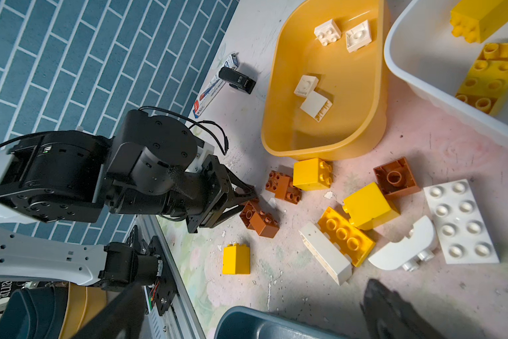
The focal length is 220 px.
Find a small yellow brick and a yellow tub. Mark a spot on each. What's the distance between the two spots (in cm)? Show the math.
Small yellow brick: pixel (236, 252), depth ≈ 35.3 cm
Yellow tub: pixel (351, 74), depth ≈ 32.9 cm
Difference across the image ≈ 30.5 cm
Depth difference = 35.3 - 32.9 = 2.4 cm
Total distance = √(difference across the image² + depth difference²) = √(30.5² + 2.4²) = 30.6 cm
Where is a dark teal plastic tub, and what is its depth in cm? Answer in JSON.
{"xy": [252, 331], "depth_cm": 30.5}
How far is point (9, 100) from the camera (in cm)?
54.4
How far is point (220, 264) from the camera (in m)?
0.416
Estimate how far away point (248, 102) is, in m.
0.508
